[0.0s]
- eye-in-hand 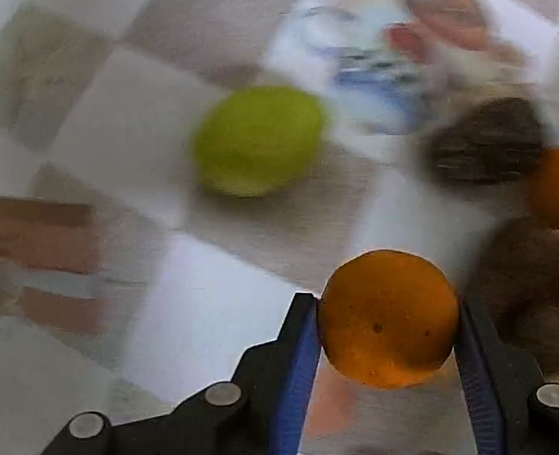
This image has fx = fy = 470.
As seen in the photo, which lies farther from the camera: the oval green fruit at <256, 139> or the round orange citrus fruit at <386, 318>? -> oval green fruit
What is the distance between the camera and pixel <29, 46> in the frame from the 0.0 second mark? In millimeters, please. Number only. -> 186
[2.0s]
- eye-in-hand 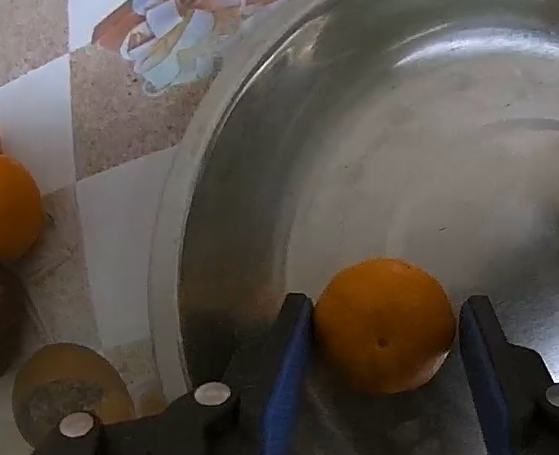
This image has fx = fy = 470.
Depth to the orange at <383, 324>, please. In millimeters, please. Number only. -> 106
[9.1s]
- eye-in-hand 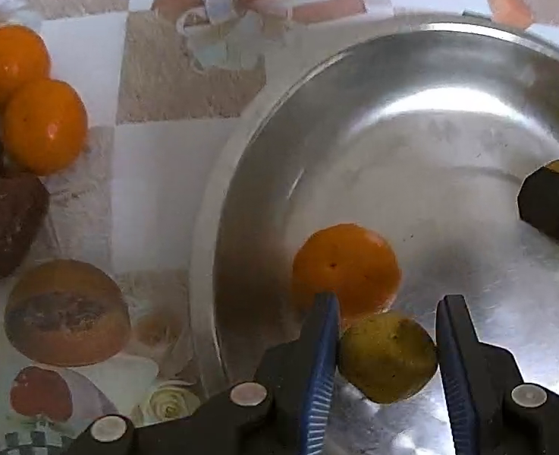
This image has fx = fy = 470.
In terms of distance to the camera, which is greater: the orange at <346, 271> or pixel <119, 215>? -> pixel <119, 215>
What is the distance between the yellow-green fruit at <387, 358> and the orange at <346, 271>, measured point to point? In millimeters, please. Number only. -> 42
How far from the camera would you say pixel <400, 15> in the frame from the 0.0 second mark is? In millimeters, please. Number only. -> 203
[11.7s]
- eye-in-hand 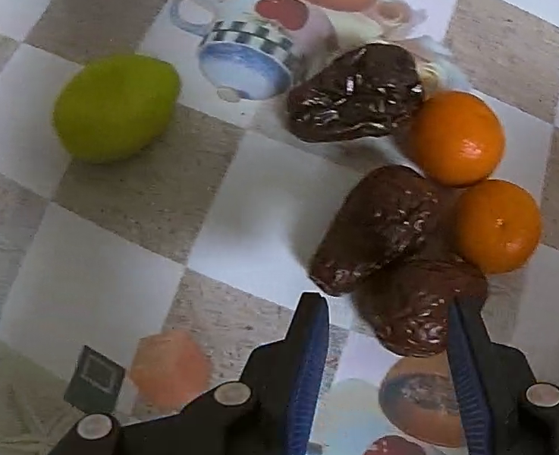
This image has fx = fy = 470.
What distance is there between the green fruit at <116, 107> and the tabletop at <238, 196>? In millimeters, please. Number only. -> 58
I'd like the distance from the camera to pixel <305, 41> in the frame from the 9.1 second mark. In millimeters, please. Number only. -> 202
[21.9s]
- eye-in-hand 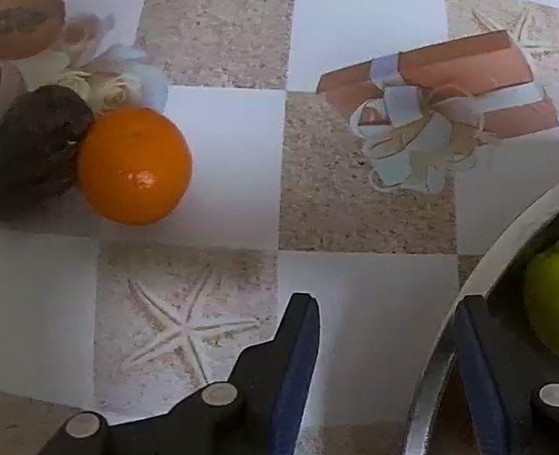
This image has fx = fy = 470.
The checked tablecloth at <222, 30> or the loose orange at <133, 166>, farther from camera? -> checked tablecloth
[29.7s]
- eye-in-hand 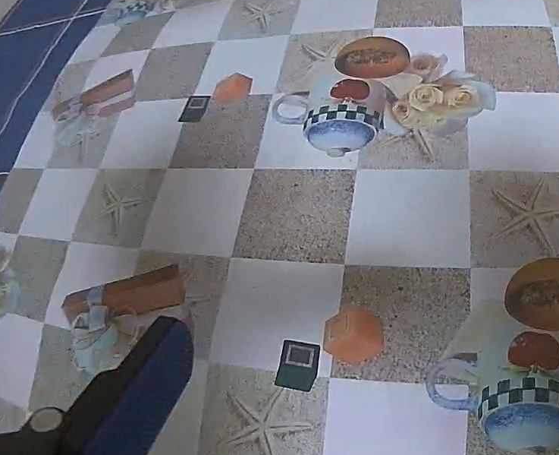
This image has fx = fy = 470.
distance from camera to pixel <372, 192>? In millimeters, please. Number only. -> 261
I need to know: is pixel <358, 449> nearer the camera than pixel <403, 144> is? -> Yes
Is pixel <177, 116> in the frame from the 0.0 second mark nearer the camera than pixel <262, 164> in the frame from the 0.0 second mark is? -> No
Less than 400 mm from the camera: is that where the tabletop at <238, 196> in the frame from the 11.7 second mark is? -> Yes
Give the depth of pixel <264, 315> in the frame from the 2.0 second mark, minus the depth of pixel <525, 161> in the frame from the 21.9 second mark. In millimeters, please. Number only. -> -36
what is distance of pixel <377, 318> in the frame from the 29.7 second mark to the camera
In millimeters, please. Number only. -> 227
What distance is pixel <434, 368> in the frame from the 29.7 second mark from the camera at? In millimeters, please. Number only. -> 206
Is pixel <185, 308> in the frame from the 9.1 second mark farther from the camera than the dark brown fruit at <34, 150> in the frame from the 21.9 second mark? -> Yes
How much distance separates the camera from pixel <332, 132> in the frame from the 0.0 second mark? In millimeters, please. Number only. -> 192
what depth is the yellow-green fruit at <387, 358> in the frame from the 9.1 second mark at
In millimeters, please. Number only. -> 110
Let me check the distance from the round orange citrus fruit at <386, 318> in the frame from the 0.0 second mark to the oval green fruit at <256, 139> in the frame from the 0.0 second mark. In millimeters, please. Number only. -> 76
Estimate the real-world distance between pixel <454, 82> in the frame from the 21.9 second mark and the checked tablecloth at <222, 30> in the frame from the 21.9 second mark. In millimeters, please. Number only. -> 98
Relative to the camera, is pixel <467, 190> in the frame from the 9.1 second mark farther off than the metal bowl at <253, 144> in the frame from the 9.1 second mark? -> Yes
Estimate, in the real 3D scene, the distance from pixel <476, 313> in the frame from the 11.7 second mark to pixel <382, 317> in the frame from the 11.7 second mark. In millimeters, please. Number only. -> 48
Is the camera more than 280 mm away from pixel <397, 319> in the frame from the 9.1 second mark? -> No
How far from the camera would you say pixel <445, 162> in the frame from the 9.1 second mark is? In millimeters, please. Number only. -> 192
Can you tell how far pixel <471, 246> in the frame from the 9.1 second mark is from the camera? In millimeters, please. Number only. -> 182
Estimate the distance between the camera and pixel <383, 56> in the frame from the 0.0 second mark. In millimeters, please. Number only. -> 199
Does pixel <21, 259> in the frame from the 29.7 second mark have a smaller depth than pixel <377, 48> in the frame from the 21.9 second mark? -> No
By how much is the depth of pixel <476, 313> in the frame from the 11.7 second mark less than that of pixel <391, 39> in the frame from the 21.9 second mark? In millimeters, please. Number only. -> 72
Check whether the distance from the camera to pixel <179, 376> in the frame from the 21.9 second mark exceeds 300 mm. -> No
